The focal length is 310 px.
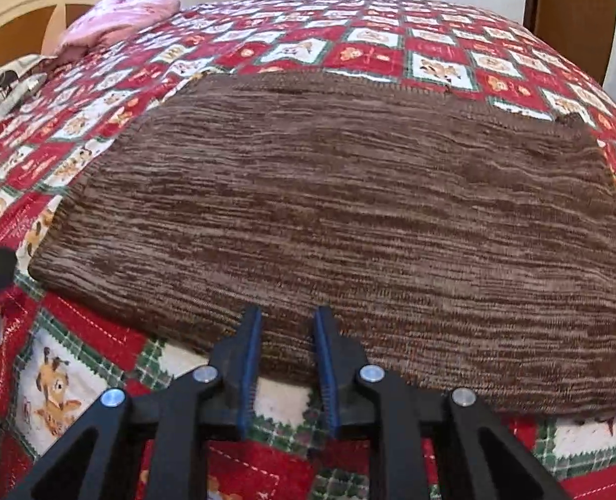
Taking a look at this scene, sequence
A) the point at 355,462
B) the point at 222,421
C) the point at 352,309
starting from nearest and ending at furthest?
the point at 222,421 → the point at 355,462 → the point at 352,309

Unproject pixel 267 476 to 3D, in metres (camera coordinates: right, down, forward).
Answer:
(-0.013, 0.086, 0.091)

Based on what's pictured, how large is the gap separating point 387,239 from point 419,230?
19 mm

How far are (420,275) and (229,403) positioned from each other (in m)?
0.099

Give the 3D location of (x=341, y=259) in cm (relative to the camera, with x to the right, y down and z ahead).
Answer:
(1.6, 0.5, 14.3)

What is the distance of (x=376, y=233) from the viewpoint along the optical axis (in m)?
0.149

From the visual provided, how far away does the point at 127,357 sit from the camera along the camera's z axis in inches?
4.79

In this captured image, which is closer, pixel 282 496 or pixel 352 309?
pixel 282 496

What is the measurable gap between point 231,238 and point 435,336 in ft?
0.357

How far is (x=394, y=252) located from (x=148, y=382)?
0.427 ft

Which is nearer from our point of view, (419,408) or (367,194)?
(419,408)

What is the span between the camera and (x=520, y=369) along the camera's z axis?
0.100m

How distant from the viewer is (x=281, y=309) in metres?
0.130

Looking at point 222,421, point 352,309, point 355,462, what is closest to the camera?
point 222,421

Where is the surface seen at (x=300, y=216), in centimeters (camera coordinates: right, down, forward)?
(-0.4, -1.7, 15.8)

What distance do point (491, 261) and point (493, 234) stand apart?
0.77 inches

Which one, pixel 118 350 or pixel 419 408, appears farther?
pixel 118 350

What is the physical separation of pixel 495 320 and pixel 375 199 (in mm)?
88

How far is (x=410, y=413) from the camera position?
0.064 meters

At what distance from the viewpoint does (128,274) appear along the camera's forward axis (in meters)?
0.141

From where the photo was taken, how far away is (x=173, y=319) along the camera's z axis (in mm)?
128

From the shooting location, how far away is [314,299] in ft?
0.434

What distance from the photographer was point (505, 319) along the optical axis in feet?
0.372
